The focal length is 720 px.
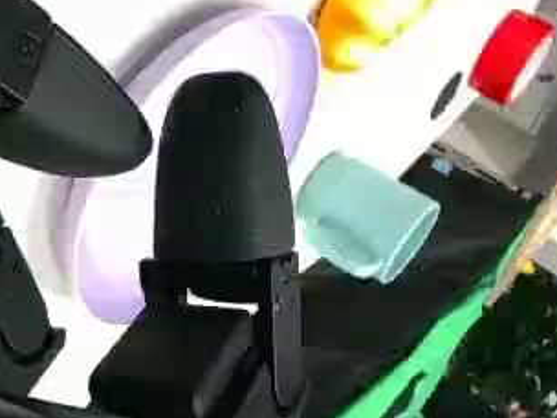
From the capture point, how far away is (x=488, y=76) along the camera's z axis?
816 millimetres

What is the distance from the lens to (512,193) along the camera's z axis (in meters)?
1.278

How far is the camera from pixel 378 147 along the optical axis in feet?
2.323

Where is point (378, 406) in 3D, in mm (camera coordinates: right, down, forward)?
(154, 304, 1101)

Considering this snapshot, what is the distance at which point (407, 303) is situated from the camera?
1100 millimetres

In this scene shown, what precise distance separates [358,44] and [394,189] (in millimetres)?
163

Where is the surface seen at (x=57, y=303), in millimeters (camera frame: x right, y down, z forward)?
(-120, 51, 379)

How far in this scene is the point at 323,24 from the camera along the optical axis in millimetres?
455

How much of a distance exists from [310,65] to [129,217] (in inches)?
5.50

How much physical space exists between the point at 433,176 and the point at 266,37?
2.958ft

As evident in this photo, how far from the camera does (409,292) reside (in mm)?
1114

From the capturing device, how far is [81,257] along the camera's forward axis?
359mm

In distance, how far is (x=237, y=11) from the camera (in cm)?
35.6

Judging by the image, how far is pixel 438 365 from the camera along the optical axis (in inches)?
53.70

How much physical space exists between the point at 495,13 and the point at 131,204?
20.31 inches

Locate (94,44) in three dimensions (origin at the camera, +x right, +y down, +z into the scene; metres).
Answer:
(-0.078, -0.069, 0.305)

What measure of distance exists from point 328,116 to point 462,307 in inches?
28.71

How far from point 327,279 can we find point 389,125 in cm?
43.4
